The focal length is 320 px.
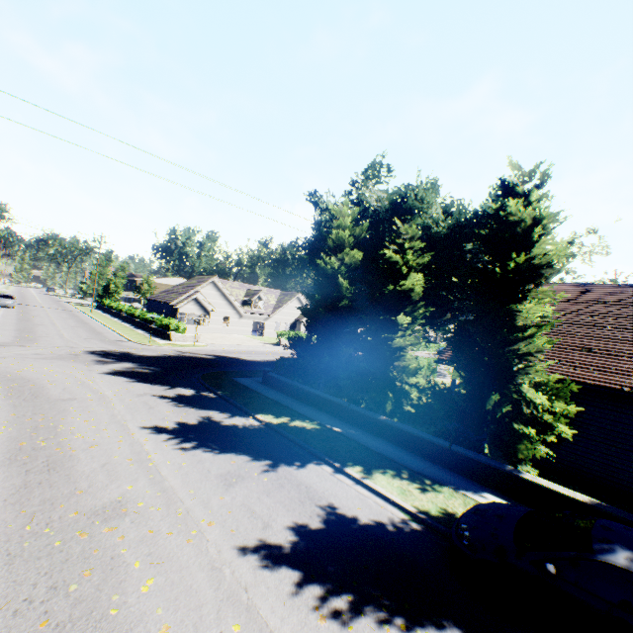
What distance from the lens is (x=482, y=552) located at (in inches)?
223

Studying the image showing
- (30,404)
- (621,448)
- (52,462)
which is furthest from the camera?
(30,404)

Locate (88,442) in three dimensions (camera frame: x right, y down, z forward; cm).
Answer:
(-654, 362, 909)

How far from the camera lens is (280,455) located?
32.7 ft

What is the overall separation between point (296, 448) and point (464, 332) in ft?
25.1

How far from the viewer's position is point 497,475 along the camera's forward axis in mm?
9539

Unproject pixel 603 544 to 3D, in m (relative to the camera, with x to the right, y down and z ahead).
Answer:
(4.52, 3.59, 4.98)

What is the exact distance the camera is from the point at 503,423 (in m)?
10.1

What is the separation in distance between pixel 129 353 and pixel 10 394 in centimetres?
1040

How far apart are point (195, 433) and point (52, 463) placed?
3.75m

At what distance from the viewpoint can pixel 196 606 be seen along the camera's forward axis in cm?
470

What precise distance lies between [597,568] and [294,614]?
181 inches

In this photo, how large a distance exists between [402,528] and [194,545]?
4.46m

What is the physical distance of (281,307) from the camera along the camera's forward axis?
5044 centimetres

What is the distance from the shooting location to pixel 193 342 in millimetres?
31234

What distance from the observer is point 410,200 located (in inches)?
699

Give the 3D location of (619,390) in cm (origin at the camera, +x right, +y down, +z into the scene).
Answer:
(1009, 245, 1054)

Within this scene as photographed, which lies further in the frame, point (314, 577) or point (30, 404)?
point (30, 404)

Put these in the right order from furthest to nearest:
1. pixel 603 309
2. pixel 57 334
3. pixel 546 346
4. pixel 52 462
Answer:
pixel 57 334 > pixel 603 309 > pixel 546 346 > pixel 52 462

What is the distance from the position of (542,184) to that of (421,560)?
11.9 meters

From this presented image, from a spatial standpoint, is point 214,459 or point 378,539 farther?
point 214,459

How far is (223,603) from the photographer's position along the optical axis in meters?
4.81

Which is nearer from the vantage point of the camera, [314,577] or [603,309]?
[314,577]
